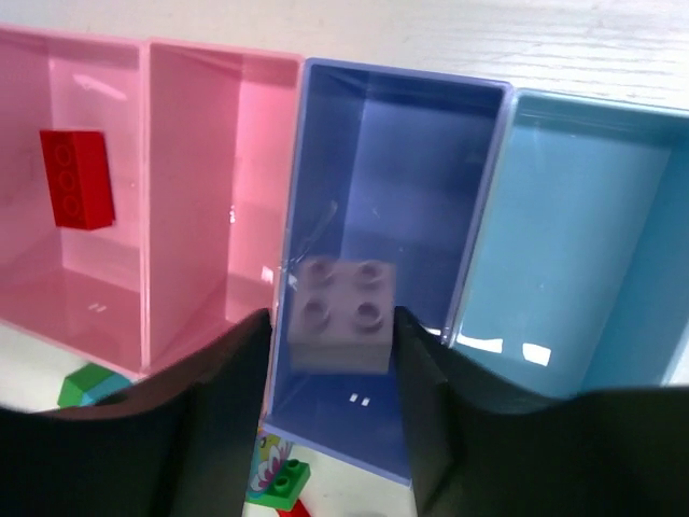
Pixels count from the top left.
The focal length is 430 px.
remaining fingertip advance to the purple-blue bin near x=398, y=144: 0.107 m
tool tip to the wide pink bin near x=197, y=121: 0.132 m
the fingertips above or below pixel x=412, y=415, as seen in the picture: above
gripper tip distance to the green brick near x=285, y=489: 0.166 m
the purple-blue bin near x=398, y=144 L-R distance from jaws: 0.033 m to the right
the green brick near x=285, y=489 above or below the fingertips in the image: below
